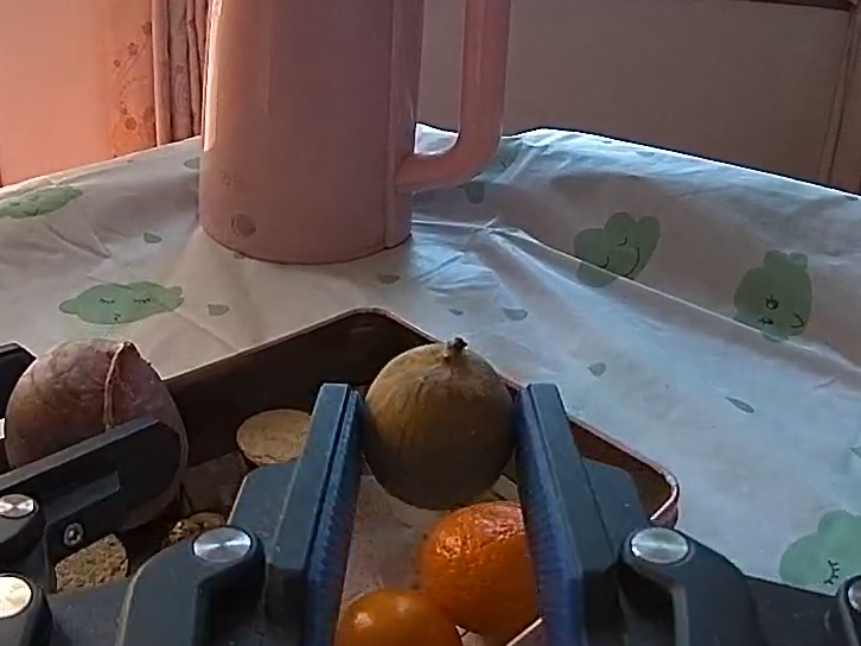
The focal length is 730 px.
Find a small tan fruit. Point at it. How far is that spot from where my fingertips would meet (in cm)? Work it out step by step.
Where the fingertips would meet: at (436, 417), depth ≈ 12.9 cm
Small tan fruit: at (438, 439), depth ≈ 11.0 cm
Forward = object depth - fingertip depth = 11.0 - 12.9 = -1.9 cm
Right of the fingertips ≈ 0.0 cm
Down from the fingertips ≈ -0.2 cm
Total distance = sqrt(forward^2 + right^2 + down^2) = sqrt((-1.9)^2 + 0.0^2 + (-0.2)^2) = 1.9 cm
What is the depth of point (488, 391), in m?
0.114
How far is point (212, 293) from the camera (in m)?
0.383
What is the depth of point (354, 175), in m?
0.421
